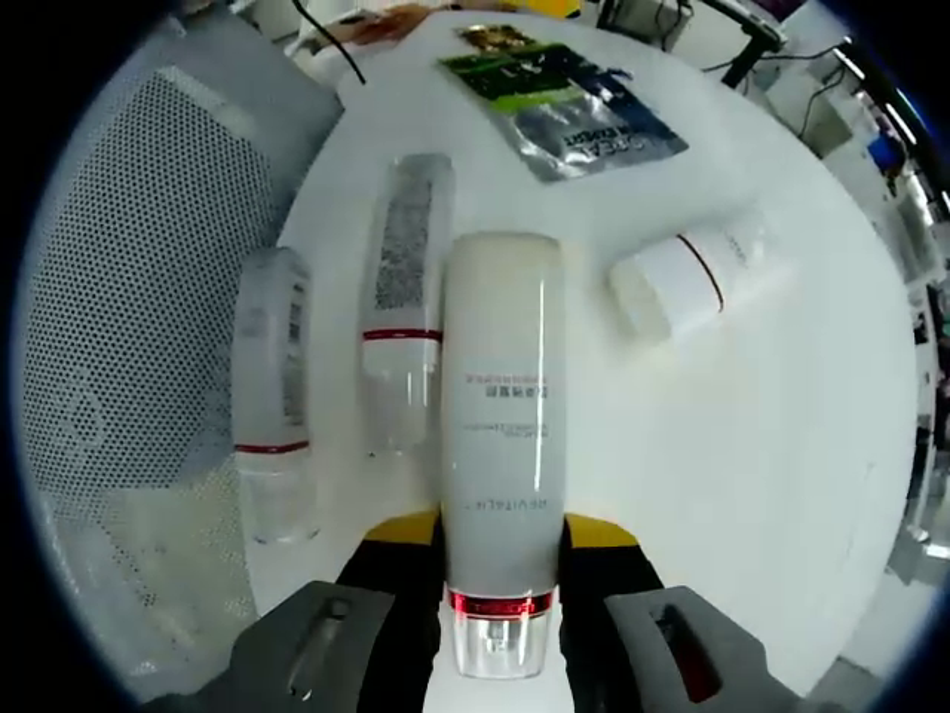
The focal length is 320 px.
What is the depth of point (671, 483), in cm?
12.7
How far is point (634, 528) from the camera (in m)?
0.124
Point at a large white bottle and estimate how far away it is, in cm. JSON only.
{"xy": [502, 357], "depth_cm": 8.8}
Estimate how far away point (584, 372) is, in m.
0.130
